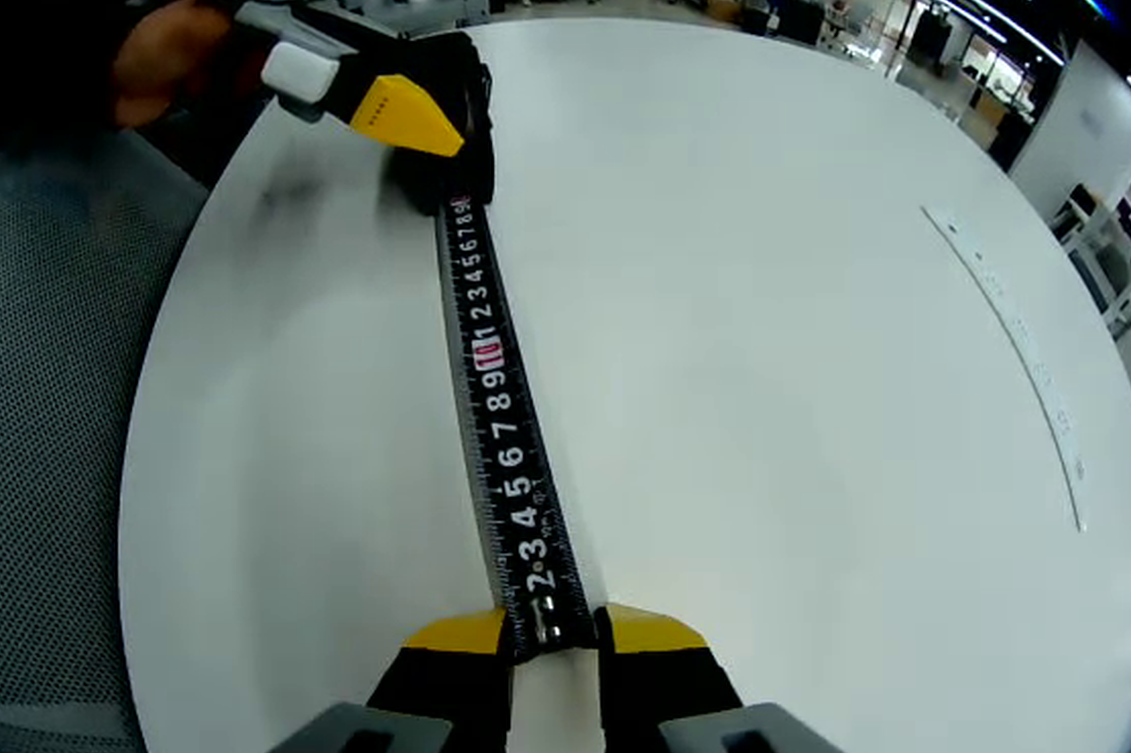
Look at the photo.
grip width for the tape measure located at (517,507)	2.5 cm
